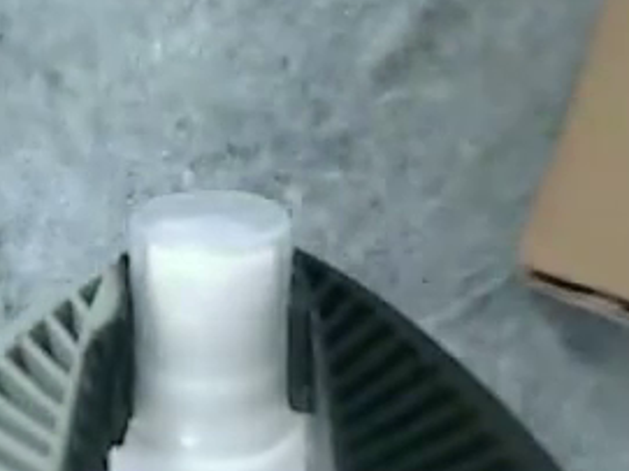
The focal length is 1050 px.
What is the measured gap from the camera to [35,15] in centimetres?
16.0

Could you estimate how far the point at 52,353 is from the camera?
0.386ft

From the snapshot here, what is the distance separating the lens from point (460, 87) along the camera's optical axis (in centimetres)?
17.7

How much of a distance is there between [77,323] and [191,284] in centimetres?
1.4

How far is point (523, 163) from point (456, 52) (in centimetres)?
2.3

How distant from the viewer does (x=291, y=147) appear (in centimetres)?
17.2

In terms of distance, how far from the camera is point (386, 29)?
0.172 meters

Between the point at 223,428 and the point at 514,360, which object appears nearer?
the point at 223,428

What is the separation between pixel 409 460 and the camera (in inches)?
3.96

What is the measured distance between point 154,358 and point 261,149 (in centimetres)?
5.3

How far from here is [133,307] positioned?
0.129 m

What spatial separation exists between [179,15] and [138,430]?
0.223 ft

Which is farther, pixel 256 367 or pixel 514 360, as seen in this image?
pixel 514 360

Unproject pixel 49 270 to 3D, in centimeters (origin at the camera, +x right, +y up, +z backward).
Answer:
(-4.2, -0.6, -16.7)

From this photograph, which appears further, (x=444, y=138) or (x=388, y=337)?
(x=444, y=138)

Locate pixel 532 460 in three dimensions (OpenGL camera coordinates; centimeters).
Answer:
(1.9, -2.0, -9.7)

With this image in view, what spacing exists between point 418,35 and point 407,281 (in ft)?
0.136

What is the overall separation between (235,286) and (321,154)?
54mm

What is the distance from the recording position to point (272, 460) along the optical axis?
13.1cm

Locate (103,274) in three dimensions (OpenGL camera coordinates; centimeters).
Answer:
(-2.6, -0.5, -13.0)

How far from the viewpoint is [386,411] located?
10.8cm
